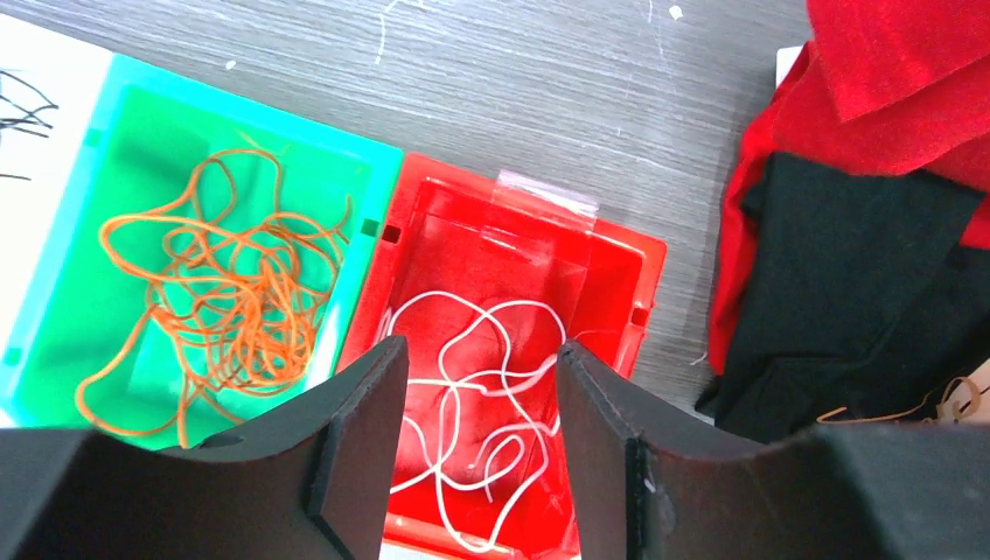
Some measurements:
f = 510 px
How close are the fingertips to the red tray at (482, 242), distance-wise, in millimeters? Roughly is fine. 144 millimetres
